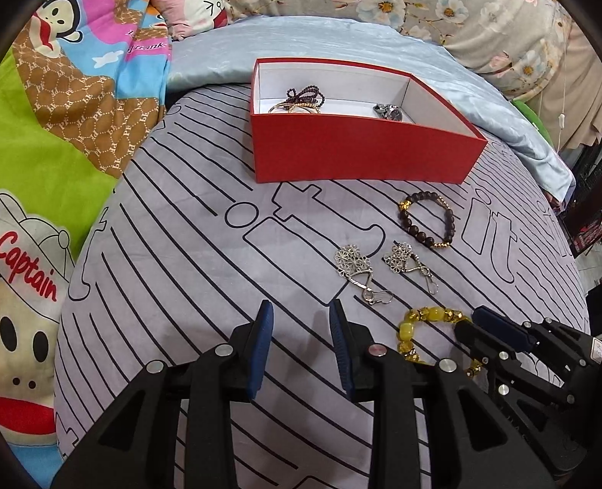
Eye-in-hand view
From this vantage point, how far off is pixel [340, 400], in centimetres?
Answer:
Its depth is about 11.6 centimetres.
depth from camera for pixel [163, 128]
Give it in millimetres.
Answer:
It's about 238 millimetres away.
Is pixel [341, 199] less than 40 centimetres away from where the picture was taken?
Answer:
yep
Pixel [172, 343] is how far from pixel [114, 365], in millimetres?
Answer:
Roughly 53 millimetres.
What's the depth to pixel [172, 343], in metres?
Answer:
Depth: 0.122 metres.
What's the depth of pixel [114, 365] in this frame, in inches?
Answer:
It's 4.2 inches away.
